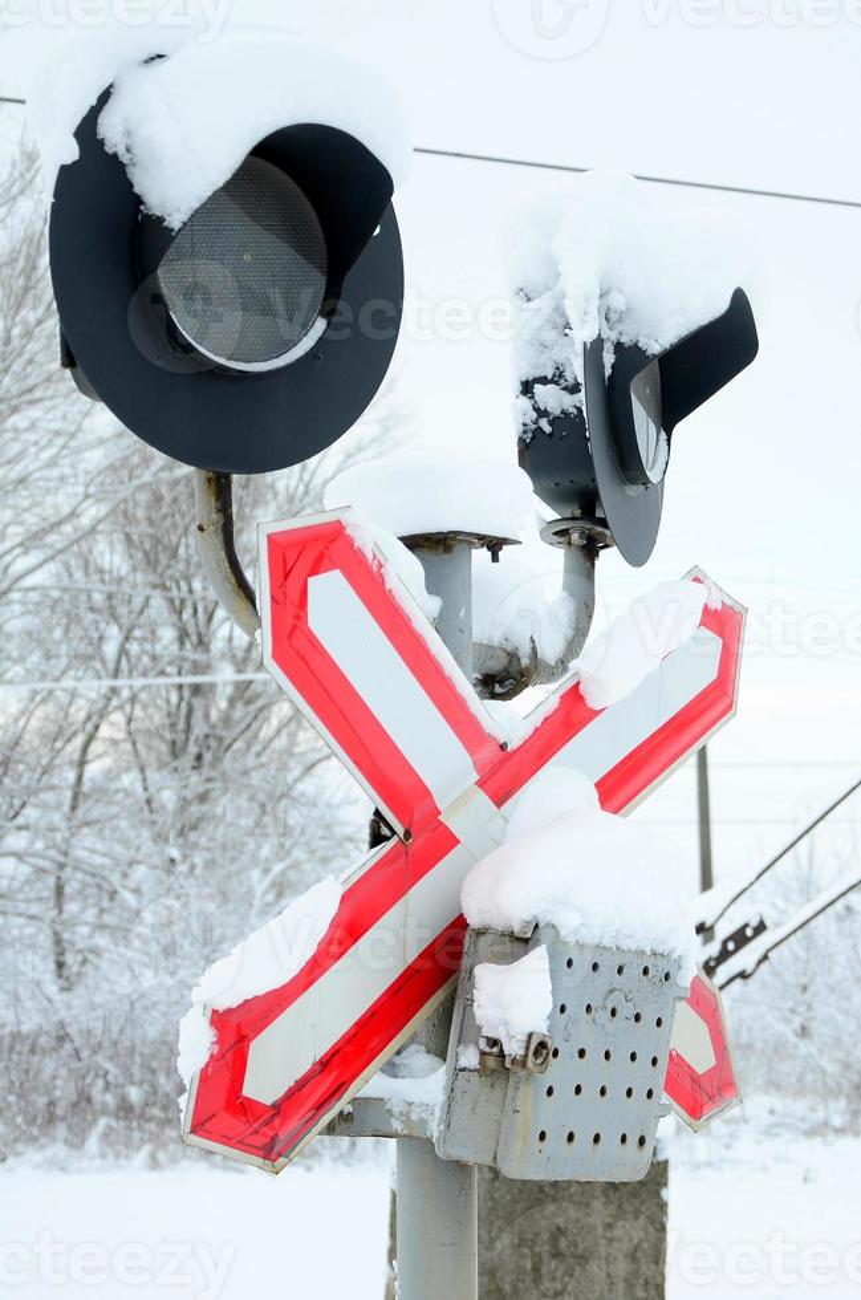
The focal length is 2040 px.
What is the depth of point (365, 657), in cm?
247.6
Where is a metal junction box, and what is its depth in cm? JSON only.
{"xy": [564, 1067], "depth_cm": 236.6}
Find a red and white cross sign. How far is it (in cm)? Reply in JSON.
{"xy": [429, 815], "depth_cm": 252.6}
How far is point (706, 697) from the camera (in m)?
2.90
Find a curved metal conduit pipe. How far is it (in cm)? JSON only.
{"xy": [580, 588], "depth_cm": 324.2}
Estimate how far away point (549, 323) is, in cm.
299.6
